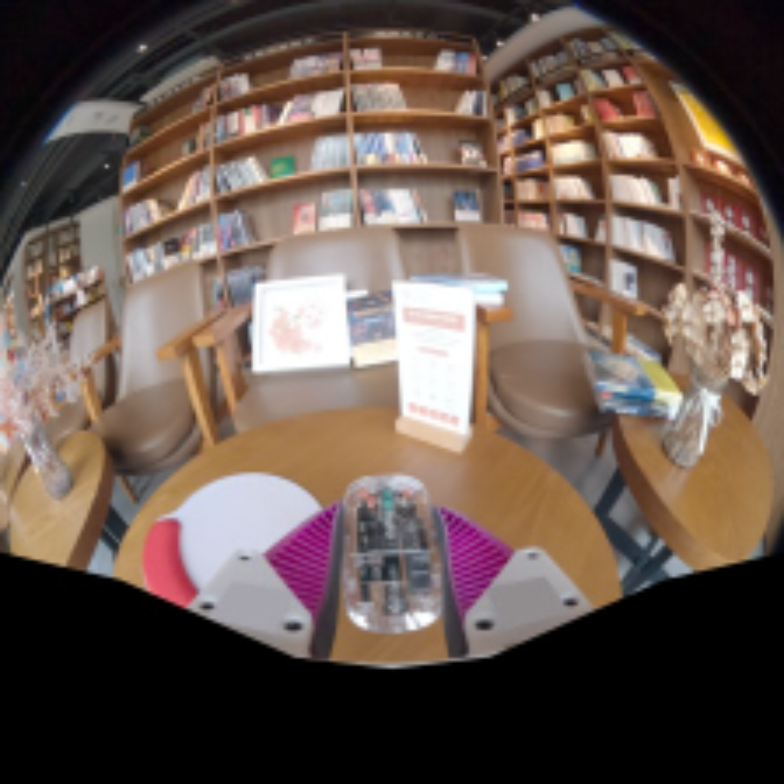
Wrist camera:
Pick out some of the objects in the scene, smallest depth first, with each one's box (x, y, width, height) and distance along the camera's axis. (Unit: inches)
white round mouse pad: [172, 472, 150, 120], 12.9 in
white sign: [392, 284, 84, 150], 14.2 in
wooden sign holder: [396, 416, 76, 39], 17.5 in
brown leather chair: [84, 262, 136, 214], 25.9 in
book: [410, 273, 98, 21], 27.3 in
brown leather chair: [458, 224, 182, 214], 28.9 in
book: [346, 290, 50, 78], 35.5 in
white picture frame: [252, 276, 98, 98], 35.5 in
brown leather chair: [192, 228, 214, 202], 36.8 in
book: [458, 140, 28, 28], 57.3 in
book: [270, 158, 24, 20], 58.2 in
book: [318, 189, 36, 42], 61.2 in
book: [452, 189, 28, 31], 65.4 in
book: [294, 203, 21, 31], 67.8 in

